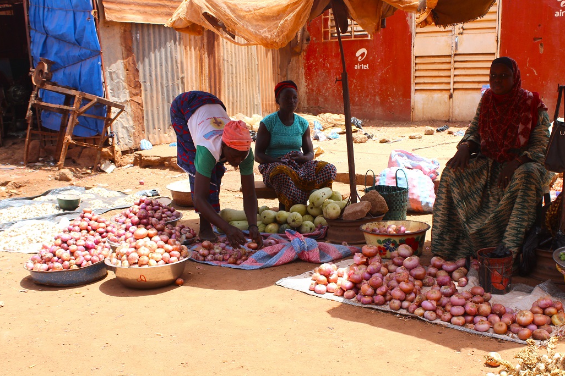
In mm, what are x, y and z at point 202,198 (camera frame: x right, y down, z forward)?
(-649, 83, 4152)

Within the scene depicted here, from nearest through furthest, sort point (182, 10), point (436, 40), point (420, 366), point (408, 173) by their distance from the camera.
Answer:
point (420, 366) < point (182, 10) < point (408, 173) < point (436, 40)

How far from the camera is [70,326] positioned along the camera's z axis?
3282 mm

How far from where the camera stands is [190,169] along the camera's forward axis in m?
4.86

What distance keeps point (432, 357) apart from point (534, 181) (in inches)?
66.3

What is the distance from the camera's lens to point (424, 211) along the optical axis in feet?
19.3

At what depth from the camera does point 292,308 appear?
3.47 m

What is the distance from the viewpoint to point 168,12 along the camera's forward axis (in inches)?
371

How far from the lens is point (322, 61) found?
13.8 m

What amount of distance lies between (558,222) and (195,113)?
307 cm

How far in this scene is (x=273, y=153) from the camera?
18.3ft

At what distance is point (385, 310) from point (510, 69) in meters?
2.06

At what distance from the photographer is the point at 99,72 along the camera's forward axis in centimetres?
847

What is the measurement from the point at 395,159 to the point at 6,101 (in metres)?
8.45

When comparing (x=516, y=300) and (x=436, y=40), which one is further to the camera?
(x=436, y=40)

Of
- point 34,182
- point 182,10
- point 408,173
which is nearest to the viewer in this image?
point 182,10

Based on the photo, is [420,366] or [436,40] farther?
[436,40]

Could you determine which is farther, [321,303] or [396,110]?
[396,110]

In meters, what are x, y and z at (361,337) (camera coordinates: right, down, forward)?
(0.46, 0.88, 2.98)

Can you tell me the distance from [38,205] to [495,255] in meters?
5.31

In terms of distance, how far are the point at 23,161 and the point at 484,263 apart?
8.20 m

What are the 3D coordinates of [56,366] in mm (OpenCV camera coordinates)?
(-1232, 977, 2772)

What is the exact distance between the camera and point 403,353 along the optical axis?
277 cm
